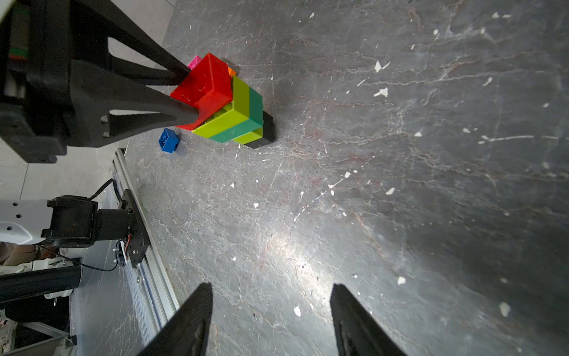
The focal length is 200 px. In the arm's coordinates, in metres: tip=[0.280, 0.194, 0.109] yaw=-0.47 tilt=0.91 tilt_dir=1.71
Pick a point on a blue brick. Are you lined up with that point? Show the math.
Blue brick: pixel (168, 140)
Spot straight below the gripper: (344, 264)
Gap right in the picture: about -0.308 m
Gap up in the picture: about 0.181 m
Picture right, in the arm's axes = (cos(yaw), sin(yaw)) = (cos(-0.47), sin(-0.47)) = (0.892, -0.453)
Picture up, in the arm's axes = (-sin(yaw), cos(yaw)) = (0.453, 0.892)
Move = gap right * picture right + gap up * picture up = -0.308 * (0.892, -0.453) + 0.181 * (0.453, 0.892) = (-0.193, 0.301) m
New position = tip + move = (0.280, 0.194) + (-0.193, 0.301) = (0.087, 0.495) m
Length of the move = sqrt((-0.193)^2 + 0.301^2) = 0.358 m
Lined up (within 0.02 m)? 0.358 >= 0.02, so no
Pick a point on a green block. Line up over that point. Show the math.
Green block: pixel (237, 117)
Spot straight below the gripper: (344, 264)
Gap right in the picture: about -0.063 m
Gap up in the picture: about 0.119 m
Picture right, in the arm's axes = (cos(yaw), sin(yaw)) = (cos(-0.47), sin(-0.47)) = (0.892, -0.453)
Picture up, in the arm's axes = (-sin(yaw), cos(yaw)) = (0.453, 0.892)
Move = gap right * picture right + gap up * picture up = -0.063 * (0.892, -0.453) + 0.119 * (0.453, 0.892) = (-0.002, 0.135) m
New position = tip + move = (0.280, 0.194) + (-0.002, 0.135) = (0.278, 0.329) m
Length of the move = sqrt((-0.002)^2 + 0.135^2) = 0.135 m
Lined up before the move (within 0.02 m)? 0.135 >= 0.02, so no
